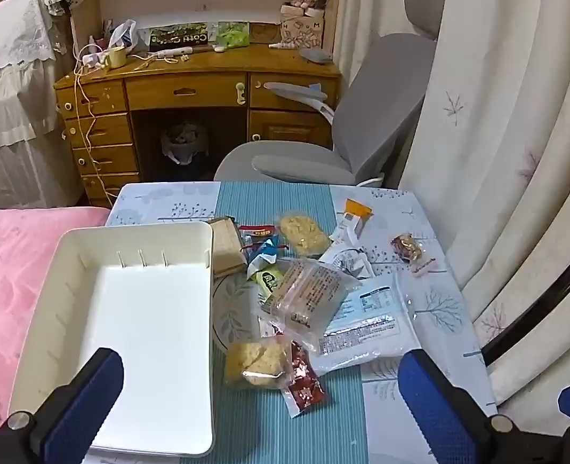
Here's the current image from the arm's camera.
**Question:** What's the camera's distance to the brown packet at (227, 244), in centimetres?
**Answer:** Approximately 53.6 centimetres.

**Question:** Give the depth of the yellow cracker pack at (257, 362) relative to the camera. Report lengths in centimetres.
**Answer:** About 37.5 centimetres.

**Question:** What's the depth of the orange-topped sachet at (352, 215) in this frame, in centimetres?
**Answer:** The depth is 61.5 centimetres.

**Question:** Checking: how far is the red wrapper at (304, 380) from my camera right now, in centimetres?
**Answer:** Roughly 37.4 centimetres from the viewpoint.

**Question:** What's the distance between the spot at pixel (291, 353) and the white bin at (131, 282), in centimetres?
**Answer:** Somewhere around 27.6 centimetres.

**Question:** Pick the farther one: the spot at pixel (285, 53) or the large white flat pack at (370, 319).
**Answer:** I think the spot at pixel (285, 53).

